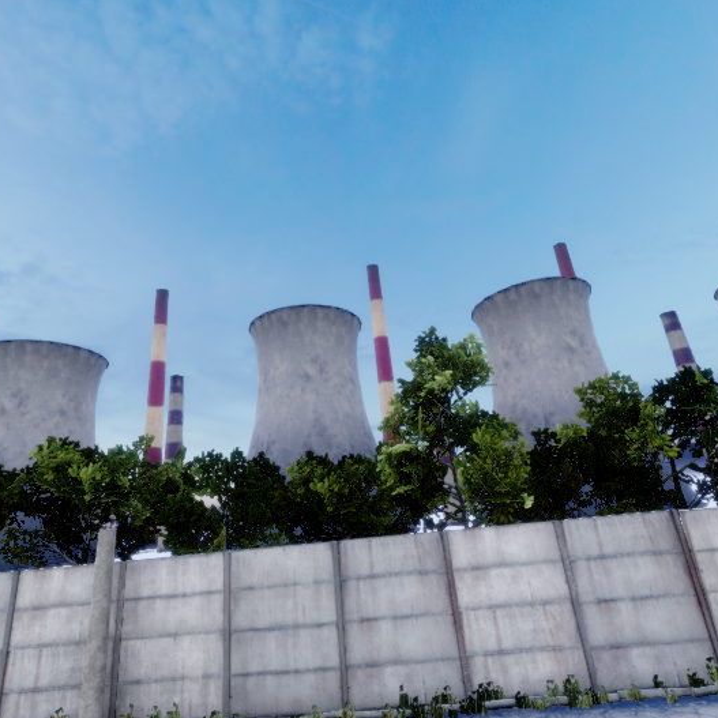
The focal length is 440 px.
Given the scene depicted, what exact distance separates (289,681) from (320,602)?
1.86 meters

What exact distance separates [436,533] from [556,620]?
338cm

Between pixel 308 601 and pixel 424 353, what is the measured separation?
9597 mm

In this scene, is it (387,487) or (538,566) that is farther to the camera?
(387,487)

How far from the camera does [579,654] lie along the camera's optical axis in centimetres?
1034

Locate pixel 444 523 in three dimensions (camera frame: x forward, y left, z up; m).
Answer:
(15.05, -2.96, -5.75)

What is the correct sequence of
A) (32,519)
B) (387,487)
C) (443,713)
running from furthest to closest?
(32,519), (387,487), (443,713)

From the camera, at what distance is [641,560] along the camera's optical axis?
10.9 metres

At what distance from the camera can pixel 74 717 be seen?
10663mm

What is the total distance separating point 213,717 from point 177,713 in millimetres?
1005

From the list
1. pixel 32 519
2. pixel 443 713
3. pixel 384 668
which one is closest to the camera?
pixel 443 713

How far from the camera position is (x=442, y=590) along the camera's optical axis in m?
11.1

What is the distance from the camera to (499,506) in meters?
13.5

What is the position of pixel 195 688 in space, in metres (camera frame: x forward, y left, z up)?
(10.65, 4.02, -8.14)

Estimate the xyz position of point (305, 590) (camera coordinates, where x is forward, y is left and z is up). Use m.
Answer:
(11.18, 1.37, -6.00)

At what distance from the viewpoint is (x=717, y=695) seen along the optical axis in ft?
31.1

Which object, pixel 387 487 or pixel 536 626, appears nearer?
pixel 536 626

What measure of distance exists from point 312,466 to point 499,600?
697 cm

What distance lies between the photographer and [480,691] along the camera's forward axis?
1023cm

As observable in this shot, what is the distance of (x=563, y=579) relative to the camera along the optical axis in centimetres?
1091

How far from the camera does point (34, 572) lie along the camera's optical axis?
11.8 m

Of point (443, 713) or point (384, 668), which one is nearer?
point (443, 713)

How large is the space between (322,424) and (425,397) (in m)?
66.4
